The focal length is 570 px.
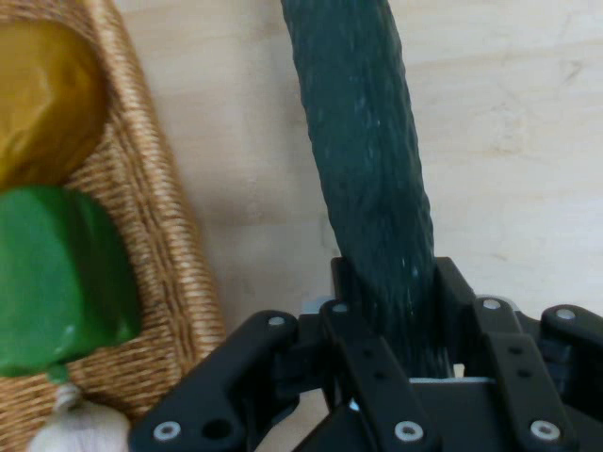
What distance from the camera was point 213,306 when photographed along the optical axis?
0.265 meters

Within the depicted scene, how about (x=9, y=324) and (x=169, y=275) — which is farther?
(x=169, y=275)

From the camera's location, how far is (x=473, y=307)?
5.88 inches

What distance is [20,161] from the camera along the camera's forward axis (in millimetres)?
252

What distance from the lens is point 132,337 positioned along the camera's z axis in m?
0.258

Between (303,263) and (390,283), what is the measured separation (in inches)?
3.82

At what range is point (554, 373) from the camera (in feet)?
0.478

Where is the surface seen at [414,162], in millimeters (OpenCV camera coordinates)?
(35, -20, 178)

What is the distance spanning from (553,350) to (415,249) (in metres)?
0.048

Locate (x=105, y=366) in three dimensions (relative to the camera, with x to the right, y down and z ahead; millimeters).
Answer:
(-94, 68, 275)

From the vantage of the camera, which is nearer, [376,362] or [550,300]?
[376,362]

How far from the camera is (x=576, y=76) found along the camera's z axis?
250 millimetres

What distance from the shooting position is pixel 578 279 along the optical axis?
0.805ft

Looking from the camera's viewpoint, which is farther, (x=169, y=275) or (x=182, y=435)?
(x=169, y=275)

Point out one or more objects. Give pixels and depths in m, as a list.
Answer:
- green pepper (57, 282): 0.230 m
- cucumber (372, 169): 0.173 m
- basket (154, 235): 0.278 m

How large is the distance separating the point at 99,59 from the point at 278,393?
202mm

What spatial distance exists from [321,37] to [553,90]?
0.423 feet

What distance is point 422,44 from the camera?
10.44 inches
